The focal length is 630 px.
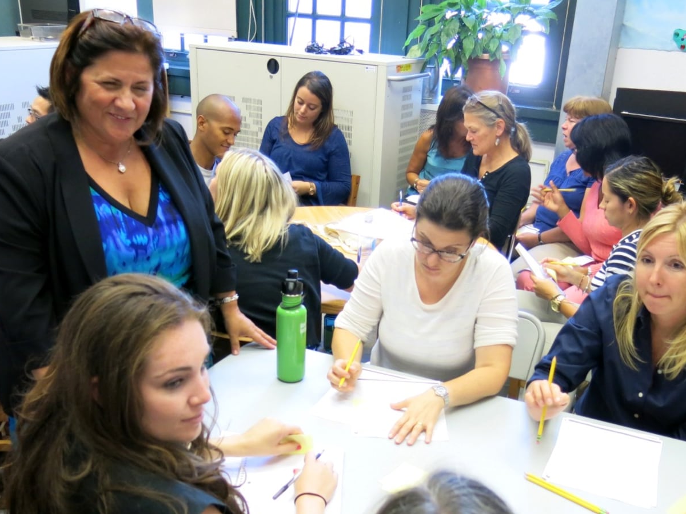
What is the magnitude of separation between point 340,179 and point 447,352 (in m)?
2.16

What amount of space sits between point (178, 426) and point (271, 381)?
1.88 ft

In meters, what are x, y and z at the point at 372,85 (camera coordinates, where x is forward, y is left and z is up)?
(3.86, -0.18, 1.05)

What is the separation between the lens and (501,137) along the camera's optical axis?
3230mm

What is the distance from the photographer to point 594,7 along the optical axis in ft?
12.8

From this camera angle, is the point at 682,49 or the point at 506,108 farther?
the point at 682,49

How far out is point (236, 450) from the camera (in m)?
1.31

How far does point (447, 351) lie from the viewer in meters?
1.79

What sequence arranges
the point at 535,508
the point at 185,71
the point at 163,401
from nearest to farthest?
the point at 163,401
the point at 535,508
the point at 185,71

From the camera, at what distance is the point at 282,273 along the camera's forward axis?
220cm

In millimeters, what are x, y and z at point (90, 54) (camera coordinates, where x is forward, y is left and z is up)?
(1365, 541, 434)

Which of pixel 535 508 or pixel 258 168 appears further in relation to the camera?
pixel 258 168

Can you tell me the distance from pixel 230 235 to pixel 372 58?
2.12 metres

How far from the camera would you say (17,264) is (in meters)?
1.35

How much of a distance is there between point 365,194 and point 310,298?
195 centimetres

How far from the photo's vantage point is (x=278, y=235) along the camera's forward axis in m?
2.20

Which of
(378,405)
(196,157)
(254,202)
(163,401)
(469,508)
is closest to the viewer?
(469,508)

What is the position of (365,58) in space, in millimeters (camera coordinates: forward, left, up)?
(3883, -136, 1223)

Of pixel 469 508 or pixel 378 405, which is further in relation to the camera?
pixel 378 405

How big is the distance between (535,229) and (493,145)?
73 cm

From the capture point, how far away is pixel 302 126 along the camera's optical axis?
3750 mm

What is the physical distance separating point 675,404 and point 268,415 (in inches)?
40.7

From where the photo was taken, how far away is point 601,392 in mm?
1747
